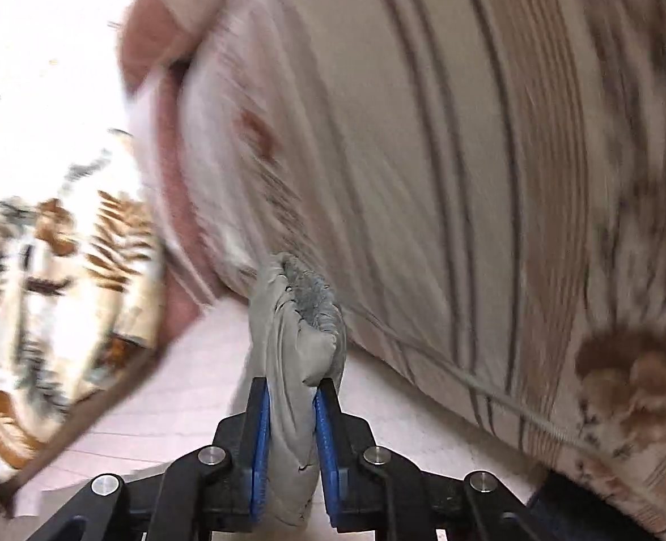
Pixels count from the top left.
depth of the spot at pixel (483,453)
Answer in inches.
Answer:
8.7 inches
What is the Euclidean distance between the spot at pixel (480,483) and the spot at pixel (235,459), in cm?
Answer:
5.9 centimetres
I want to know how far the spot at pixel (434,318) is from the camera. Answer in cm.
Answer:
19.5 centimetres
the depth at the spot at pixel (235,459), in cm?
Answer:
7.3 centimetres
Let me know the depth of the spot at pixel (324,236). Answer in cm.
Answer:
24.5 centimetres
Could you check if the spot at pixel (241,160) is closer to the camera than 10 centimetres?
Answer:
nope
